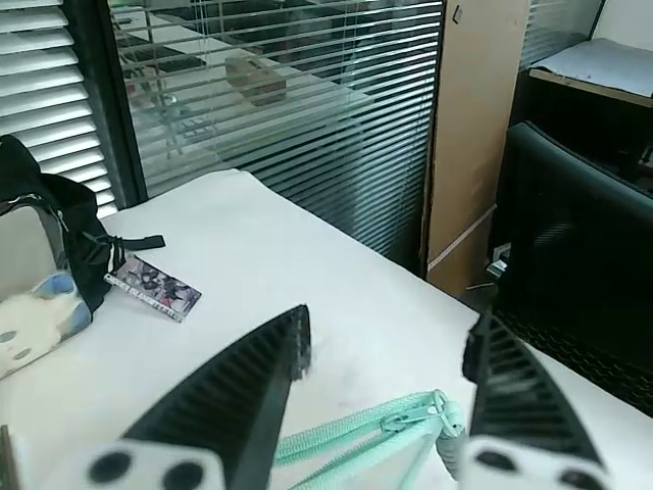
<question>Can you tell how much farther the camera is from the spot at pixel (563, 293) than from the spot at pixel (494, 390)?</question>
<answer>21.2 inches</answer>
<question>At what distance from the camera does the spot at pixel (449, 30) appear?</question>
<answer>37.2 inches</answer>
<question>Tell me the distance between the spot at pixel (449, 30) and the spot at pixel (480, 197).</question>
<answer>22.0 inches</answer>
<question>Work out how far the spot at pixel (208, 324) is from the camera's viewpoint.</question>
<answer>20.5 inches</answer>
